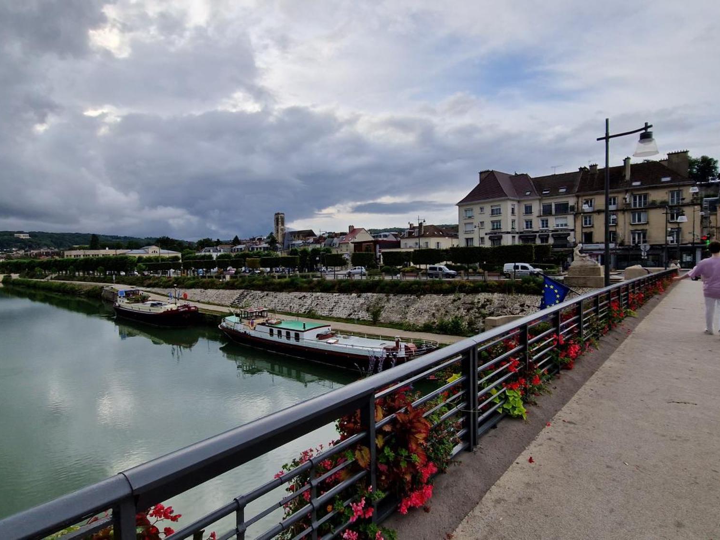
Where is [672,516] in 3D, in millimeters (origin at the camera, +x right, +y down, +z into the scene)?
(1980, 1563, 2598)

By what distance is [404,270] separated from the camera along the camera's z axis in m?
38.0

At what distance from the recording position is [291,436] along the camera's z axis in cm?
194

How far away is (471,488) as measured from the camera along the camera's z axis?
2995mm

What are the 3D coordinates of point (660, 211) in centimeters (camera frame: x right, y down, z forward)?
(3138, -612, 4288)

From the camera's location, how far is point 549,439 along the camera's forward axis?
376cm

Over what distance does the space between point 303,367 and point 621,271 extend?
2890 cm

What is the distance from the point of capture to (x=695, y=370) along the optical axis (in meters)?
5.47

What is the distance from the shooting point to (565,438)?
376 cm

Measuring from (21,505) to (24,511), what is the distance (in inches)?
555

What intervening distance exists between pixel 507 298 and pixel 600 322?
18964 mm

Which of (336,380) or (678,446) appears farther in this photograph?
(336,380)

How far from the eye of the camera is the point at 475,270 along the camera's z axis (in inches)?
1367

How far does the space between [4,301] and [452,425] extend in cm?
8291

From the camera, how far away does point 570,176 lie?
5033 cm

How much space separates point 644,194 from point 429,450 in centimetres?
5165

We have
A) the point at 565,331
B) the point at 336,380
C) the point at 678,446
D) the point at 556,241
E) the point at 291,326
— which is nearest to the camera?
the point at 678,446

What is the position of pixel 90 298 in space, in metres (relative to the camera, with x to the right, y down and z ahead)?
(-41.23, 4.38, 66.96)

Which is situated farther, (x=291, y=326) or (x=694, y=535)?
(x=291, y=326)

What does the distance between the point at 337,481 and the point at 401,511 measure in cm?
49

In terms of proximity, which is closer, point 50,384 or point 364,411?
point 364,411

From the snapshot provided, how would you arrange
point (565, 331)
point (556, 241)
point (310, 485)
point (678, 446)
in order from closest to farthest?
point (310, 485) < point (678, 446) < point (565, 331) < point (556, 241)

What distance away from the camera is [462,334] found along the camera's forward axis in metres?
24.6
